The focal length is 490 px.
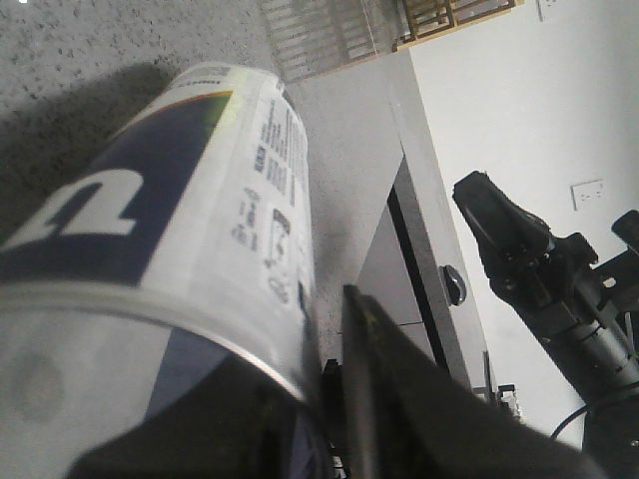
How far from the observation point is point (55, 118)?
0.182 m

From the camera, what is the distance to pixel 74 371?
0.124 meters

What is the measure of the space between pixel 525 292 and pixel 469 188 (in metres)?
0.084

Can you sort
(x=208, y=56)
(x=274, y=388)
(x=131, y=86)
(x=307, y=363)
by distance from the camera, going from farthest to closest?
(x=208, y=56), (x=131, y=86), (x=307, y=363), (x=274, y=388)

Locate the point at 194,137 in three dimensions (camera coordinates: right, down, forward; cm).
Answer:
(-3.5, -2.3, 13.7)

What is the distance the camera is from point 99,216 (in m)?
0.105

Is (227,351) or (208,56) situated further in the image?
(208,56)

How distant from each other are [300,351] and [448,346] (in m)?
0.997

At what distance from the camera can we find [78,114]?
192 millimetres

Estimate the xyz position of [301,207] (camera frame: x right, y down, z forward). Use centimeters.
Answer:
(-0.6, -0.4, 14.8)

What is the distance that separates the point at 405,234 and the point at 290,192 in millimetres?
820

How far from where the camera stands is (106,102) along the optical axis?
20.7 cm

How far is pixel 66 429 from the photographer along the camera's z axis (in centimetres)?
12.1

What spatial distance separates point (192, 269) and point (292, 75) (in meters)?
0.359

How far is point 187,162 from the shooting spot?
0.409ft

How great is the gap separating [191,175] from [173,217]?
1.9 cm

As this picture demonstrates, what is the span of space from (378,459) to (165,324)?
41mm

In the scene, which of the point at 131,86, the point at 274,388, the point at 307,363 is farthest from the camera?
the point at 131,86

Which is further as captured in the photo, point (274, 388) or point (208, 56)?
point (208, 56)

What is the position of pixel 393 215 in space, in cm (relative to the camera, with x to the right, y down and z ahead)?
(14.0, -0.9, 93.0)

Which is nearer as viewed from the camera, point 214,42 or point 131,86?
point 131,86

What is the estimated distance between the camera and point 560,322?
0.342 m

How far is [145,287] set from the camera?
8.6 centimetres
